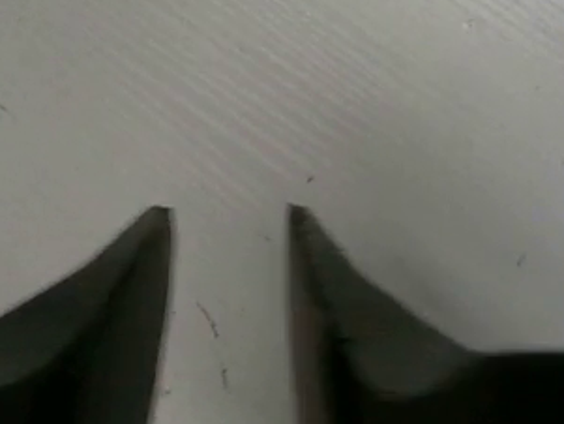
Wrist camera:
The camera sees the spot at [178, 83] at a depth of 26.2 centimeters.
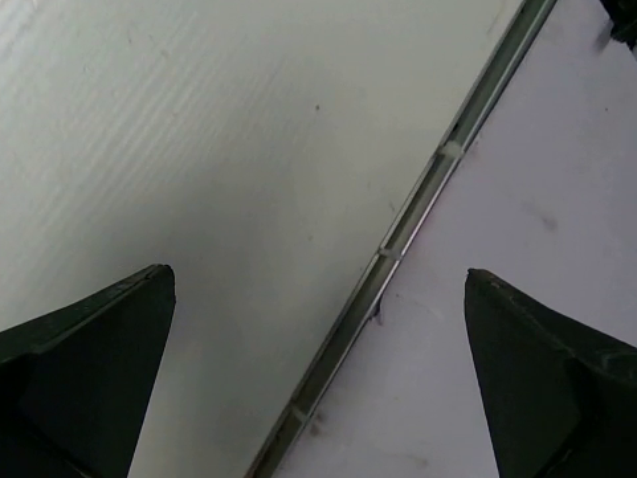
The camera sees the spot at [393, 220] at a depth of 26.6 centimeters.
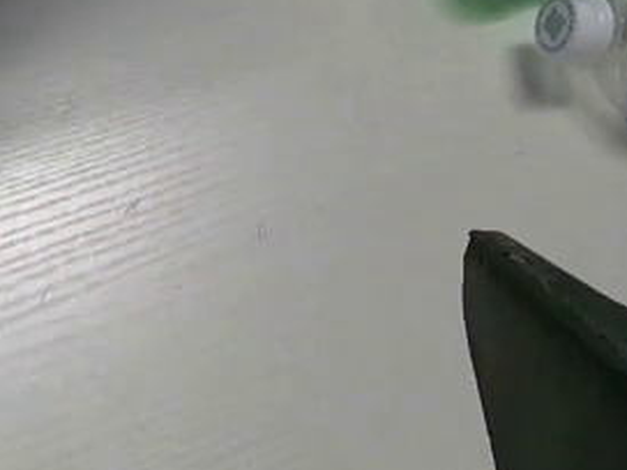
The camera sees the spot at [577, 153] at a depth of 40.2 centimeters.
